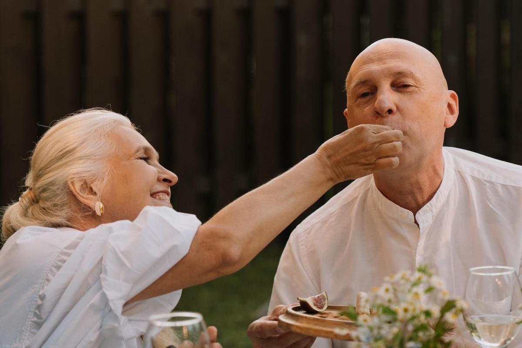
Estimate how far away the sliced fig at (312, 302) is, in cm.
224.6
